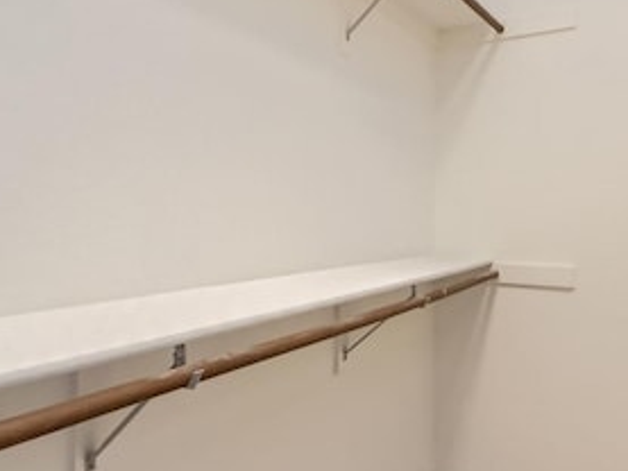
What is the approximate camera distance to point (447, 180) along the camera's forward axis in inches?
107

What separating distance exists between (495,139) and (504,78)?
0.87ft

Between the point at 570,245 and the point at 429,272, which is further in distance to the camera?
the point at 570,245

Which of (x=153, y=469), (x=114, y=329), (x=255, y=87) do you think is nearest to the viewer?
(x=114, y=329)

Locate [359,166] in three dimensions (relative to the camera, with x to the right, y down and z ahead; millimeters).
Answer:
(157, -253, 2125)

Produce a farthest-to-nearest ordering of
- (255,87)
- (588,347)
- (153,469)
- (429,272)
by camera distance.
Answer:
(588,347)
(429,272)
(255,87)
(153,469)

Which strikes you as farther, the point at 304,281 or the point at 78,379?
the point at 304,281

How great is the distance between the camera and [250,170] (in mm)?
1570

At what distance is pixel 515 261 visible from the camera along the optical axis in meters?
2.59

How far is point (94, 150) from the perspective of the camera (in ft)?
3.75

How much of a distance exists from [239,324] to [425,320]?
5.69 feet

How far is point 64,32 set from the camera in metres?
1.07

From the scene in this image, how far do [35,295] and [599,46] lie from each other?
2290 millimetres

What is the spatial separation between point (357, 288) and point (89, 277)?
0.63m

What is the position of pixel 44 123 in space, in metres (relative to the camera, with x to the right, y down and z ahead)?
(-0.49, -0.20, 1.05)

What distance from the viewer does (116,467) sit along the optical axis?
3.92 ft

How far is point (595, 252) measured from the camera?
95.8 inches

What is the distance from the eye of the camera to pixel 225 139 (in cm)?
148

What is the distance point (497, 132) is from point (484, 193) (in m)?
0.27

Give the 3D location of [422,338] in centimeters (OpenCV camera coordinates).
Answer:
(47, 44, 264)

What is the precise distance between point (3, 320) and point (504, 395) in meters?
2.19

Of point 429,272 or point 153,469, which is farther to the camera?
point 429,272

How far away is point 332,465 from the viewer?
77.0 inches
